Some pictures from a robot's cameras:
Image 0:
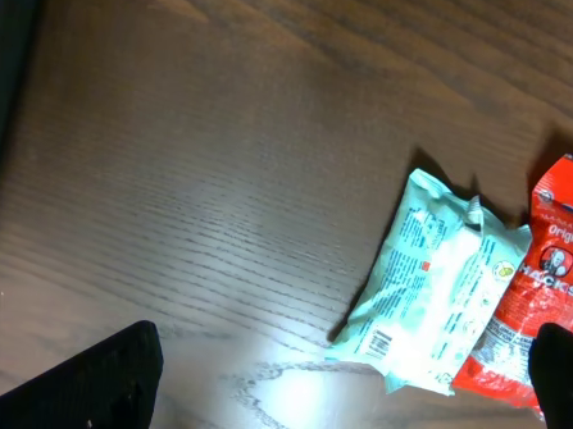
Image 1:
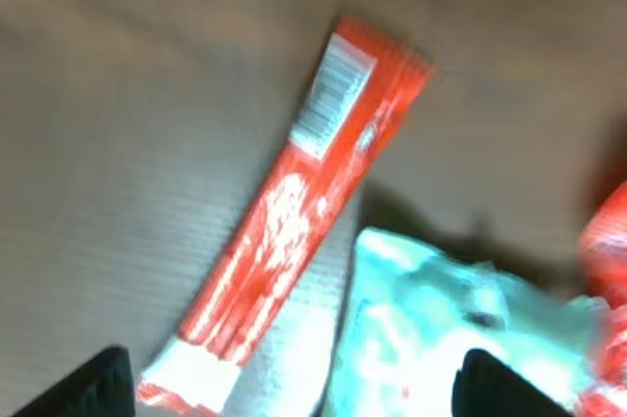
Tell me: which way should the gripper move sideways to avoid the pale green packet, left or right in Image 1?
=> Left.
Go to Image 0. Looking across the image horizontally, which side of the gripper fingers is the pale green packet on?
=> Right.
